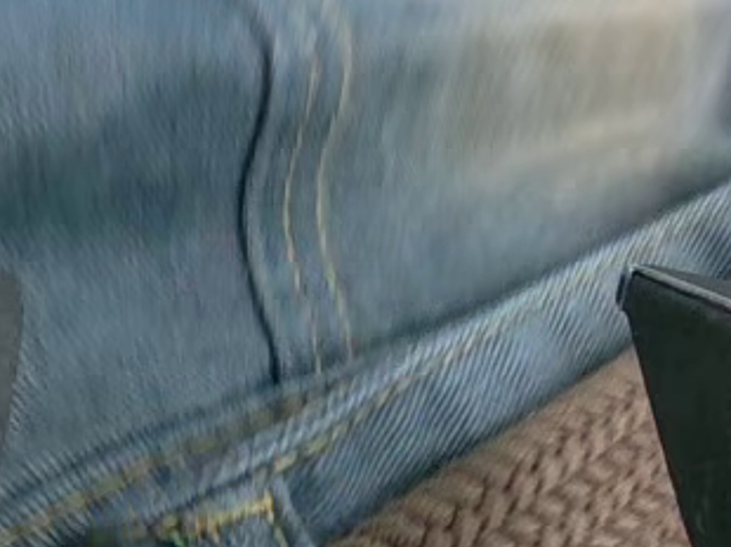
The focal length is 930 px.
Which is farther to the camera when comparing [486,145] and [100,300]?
[486,145]

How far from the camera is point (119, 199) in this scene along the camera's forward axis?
4.78 inches

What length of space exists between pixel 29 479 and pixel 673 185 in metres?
0.130

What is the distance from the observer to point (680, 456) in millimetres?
94

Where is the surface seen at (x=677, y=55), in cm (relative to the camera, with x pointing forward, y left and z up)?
(19.3, -6.2, 4.4)

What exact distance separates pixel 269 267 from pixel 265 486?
0.109ft

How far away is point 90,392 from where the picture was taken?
113 millimetres

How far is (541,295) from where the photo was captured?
15.0 centimetres

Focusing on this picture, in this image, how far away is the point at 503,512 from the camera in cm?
11.1

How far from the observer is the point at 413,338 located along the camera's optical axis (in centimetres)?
13.9

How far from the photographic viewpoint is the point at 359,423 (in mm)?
125

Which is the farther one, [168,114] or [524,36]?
[524,36]

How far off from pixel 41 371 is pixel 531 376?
7.1 centimetres

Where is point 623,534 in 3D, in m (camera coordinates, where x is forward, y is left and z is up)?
(0.116, -0.031, -0.031)

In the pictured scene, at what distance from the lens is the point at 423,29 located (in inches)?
6.46

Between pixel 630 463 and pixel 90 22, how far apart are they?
0.093 meters

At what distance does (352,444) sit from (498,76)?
7.8 centimetres

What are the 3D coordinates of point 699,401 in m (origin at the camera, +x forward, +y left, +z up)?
(0.090, -0.031, -0.012)

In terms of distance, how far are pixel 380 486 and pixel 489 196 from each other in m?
0.058

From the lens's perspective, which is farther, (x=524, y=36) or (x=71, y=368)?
(x=524, y=36)

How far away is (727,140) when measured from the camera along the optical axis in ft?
0.633
